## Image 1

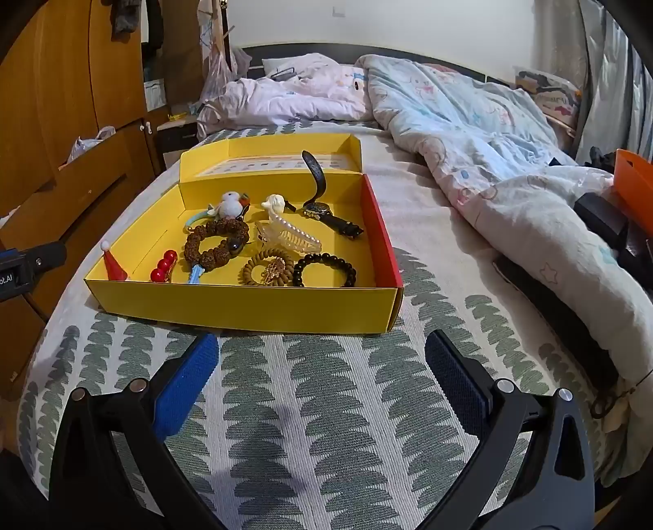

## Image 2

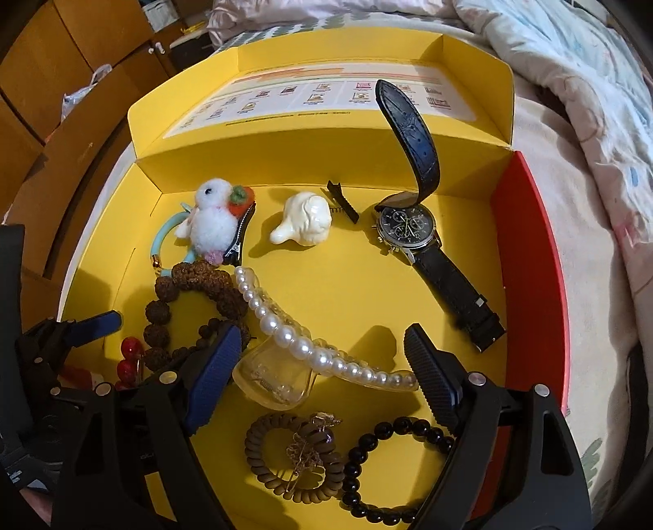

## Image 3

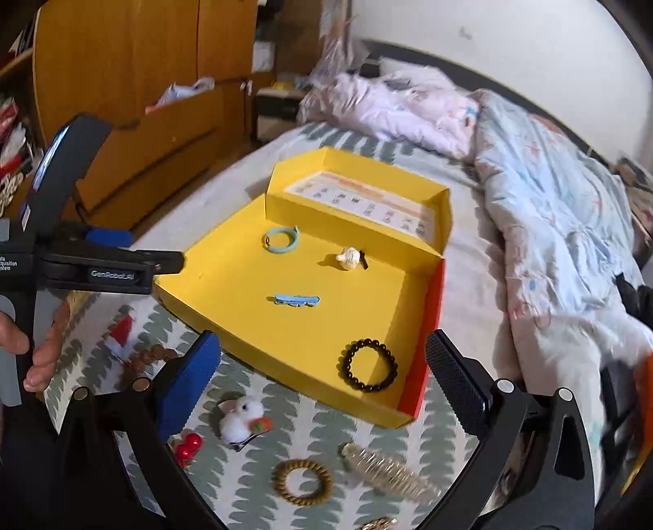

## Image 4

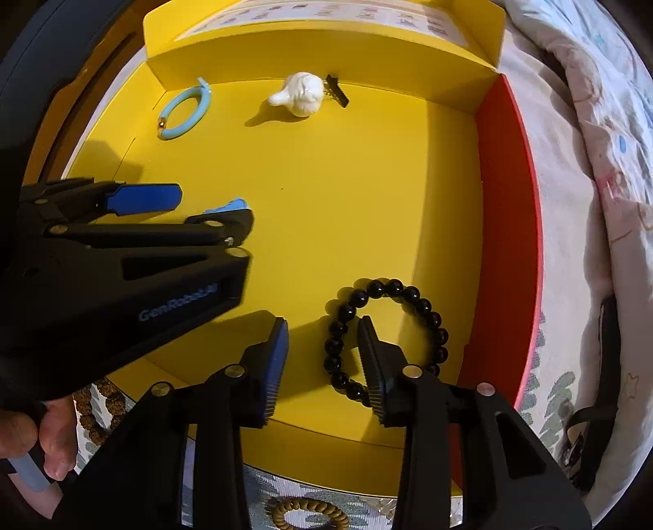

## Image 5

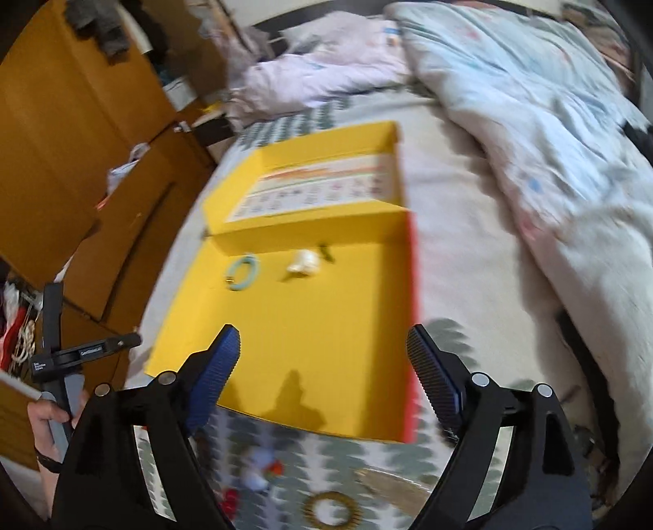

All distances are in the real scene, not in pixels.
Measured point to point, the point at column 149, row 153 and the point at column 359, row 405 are 1.270 metres apart.
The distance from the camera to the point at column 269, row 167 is 0.558 metres.
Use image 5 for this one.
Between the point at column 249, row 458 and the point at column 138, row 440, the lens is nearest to the point at column 249, row 458.
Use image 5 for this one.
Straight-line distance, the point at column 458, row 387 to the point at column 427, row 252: 0.263 metres.
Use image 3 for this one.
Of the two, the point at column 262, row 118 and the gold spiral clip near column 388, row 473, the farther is the point at column 262, row 118.
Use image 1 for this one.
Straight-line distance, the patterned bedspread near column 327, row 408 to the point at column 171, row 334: 0.172 metres.
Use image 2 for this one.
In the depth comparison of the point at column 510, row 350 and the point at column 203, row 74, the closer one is the point at column 510, row 350.
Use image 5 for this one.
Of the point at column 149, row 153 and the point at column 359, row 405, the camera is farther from the point at column 149, row 153.
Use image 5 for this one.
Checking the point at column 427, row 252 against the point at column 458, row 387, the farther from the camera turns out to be the point at column 427, row 252.
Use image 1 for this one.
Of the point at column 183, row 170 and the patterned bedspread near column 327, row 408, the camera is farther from the point at column 183, row 170.
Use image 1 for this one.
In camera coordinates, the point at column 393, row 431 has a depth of 0.153 metres.
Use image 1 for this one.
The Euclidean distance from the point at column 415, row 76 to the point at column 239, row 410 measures 1.297 metres.
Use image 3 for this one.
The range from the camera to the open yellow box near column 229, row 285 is 0.340 metres.
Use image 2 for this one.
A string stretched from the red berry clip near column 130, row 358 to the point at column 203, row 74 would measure 0.336 metres.
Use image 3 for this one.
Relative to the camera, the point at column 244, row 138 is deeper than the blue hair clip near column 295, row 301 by 1.271 metres.
